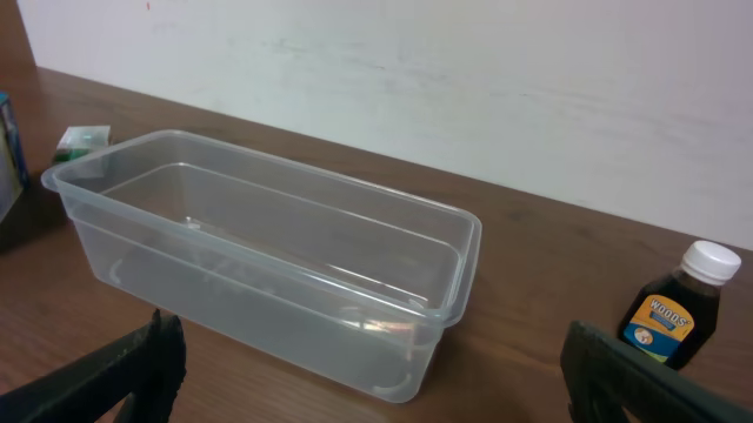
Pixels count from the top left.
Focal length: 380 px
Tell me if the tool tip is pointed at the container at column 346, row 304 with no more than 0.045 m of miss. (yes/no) no
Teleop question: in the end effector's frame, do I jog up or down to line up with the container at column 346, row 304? down
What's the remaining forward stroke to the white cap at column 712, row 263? approx. 15.7 cm
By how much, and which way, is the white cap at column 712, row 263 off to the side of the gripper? 23.8 cm right
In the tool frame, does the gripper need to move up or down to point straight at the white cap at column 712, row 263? down
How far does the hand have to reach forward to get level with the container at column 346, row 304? approx. 11.6 cm
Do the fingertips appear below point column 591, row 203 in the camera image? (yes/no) yes
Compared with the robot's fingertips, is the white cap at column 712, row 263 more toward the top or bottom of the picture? top
